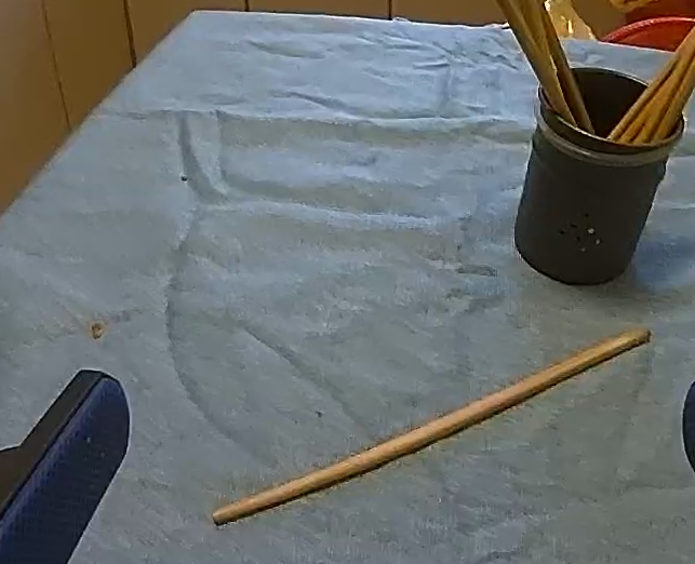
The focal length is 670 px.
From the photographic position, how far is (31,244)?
0.392 metres

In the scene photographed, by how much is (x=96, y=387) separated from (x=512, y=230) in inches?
13.11

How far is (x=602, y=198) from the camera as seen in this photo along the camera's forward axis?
32.4cm

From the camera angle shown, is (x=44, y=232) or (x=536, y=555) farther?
(x=44, y=232)

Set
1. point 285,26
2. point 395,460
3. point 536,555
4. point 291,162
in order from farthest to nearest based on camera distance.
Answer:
point 285,26, point 291,162, point 395,460, point 536,555

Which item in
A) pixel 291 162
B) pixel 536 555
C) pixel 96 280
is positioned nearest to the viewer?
pixel 536 555

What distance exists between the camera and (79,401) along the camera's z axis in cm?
10.2

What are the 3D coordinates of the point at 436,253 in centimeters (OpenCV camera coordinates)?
(5.2, -1.7, 39.0)

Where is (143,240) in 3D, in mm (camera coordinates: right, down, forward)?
(-126, -23, 397)

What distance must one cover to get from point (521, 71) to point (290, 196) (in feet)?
0.874

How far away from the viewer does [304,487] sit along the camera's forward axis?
0.913ft

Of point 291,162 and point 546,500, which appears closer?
point 546,500

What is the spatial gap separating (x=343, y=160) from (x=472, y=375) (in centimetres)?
19.9

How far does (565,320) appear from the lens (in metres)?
0.347

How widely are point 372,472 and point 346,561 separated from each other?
0.147 feet

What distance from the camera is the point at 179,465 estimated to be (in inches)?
11.27

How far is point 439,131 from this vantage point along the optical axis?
1.599 ft

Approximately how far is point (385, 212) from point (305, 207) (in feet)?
0.167

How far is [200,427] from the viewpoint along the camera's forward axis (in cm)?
30.2

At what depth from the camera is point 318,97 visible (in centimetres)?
52.5

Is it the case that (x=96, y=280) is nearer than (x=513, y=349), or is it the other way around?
(x=513, y=349)

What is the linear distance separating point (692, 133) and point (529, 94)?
0.143 metres

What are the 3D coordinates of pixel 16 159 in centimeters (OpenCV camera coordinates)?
(-71.4, -23.8, 128.5)
